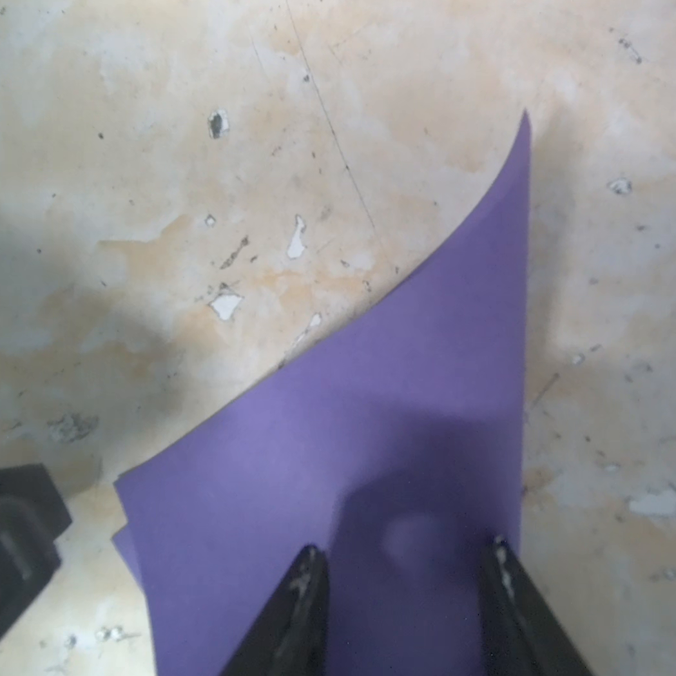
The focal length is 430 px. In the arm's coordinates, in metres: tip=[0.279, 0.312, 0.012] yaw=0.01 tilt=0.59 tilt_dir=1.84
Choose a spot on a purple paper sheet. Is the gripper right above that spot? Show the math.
Purple paper sheet: pixel (361, 456)
Spot straight below the gripper: (395, 564)
Error right in the image ≈ -0.008 m
Error up in the image ≈ 0.022 m
Image right, in the arm's axes = (cos(yaw), sin(yaw)) = (cos(0.01), sin(0.01)) = (1.000, 0.010)
Image up, in the arm's axes = (-sin(yaw), cos(yaw)) = (-0.010, 1.000)
Move = error right × image right + error up × image up = -0.008 × (1.000, 0.010) + 0.022 × (-0.010, 1.000) = (-0.008, 0.022) m
Target = tip + move = (0.279, 0.312) + (-0.008, 0.022) = (0.271, 0.334) m
Distance to move = √((-0.008)² + 0.022²) = 0.023 m
Lined up (within 0.02 m)? 0.023 ≥ 0.02, so no
